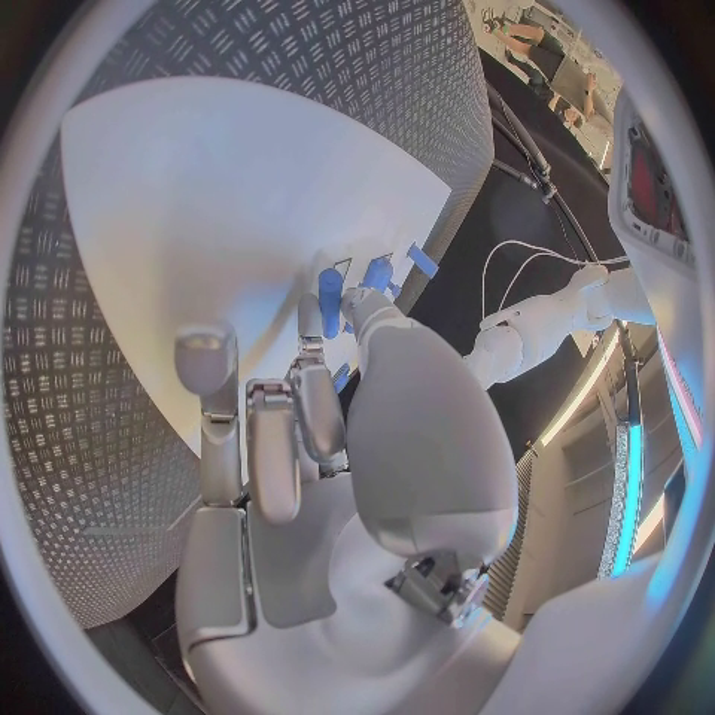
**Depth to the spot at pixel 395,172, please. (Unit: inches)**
About 4.9in.

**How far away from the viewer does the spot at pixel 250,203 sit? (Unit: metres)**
About 0.065m.

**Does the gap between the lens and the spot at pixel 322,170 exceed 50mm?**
Yes.

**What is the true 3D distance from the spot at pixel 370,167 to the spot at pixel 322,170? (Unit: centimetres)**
About 4.0cm.

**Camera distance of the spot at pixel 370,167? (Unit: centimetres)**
About 10.2cm.

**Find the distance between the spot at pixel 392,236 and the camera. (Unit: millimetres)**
About 189mm.

